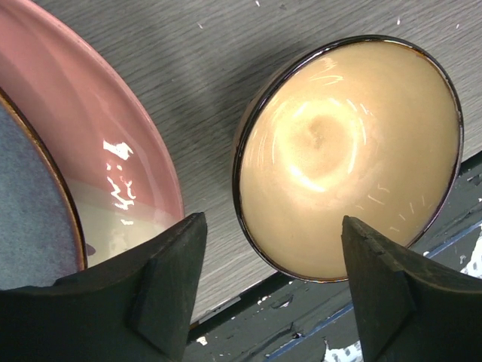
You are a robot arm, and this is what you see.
Prompt: If the photo were flipped vertically, which side would the dark teal speckled plate @ (19, 230) be on, right or left?
Response: left

Prompt: If this photo were printed on thin paper and viewed from the front, which side would the pink plate @ (73, 97) be on, right or left?
Response: left

